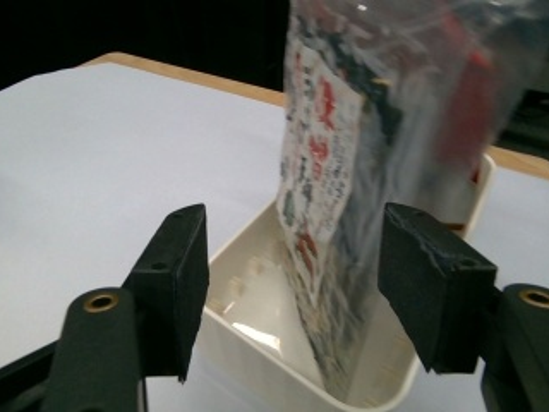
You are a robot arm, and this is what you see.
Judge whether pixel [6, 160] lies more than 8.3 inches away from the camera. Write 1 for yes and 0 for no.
1

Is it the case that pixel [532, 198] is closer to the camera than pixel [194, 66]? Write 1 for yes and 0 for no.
1

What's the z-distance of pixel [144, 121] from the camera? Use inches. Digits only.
20.2

